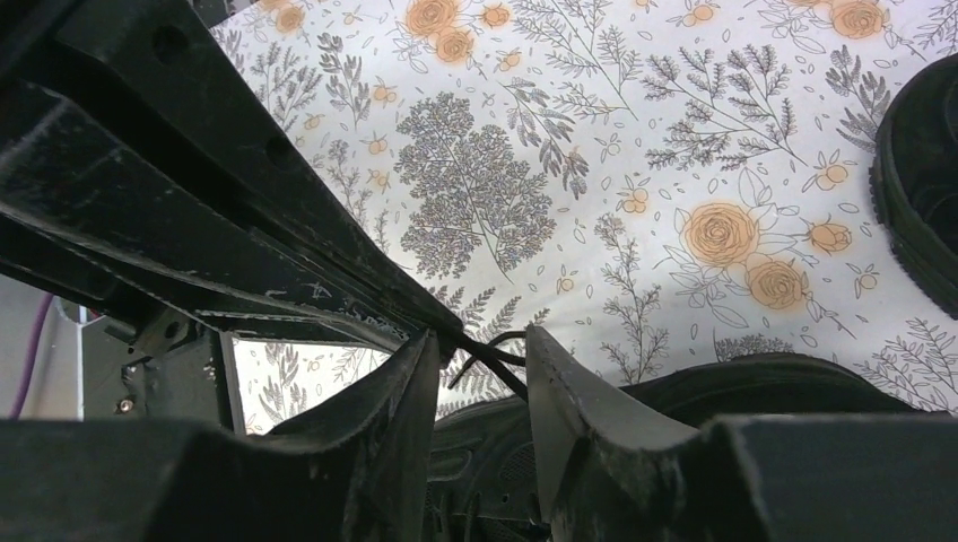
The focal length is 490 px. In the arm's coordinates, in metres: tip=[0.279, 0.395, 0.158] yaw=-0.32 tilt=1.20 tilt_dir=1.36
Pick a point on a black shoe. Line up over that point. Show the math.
Black shoe: pixel (916, 157)
Going straight down, the gripper lands at: (552, 381)
Gap right in the picture ≈ 0.181 m
Gap up in the picture ≈ 0.094 m
Picture right, in the arm's axes = (cos(yaw), sin(yaw)) = (cos(-0.32), sin(-0.32)) = (0.949, -0.315)
Picture up, in the arm's axes = (-sin(yaw), cos(yaw)) = (0.315, 0.949)
Move = gap right × picture right + gap up × picture up = 0.181 × (0.949, -0.315) + 0.094 × (0.315, 0.949) = (0.201, 0.032) m
Target = tip + move = (0.279, 0.395) + (0.201, 0.032) = (0.480, 0.427) m
Length of the move = √(0.201² + 0.032²) = 0.204 m
Lined up to begin with (within 0.02 m)? 0.204 ≥ 0.02, so no
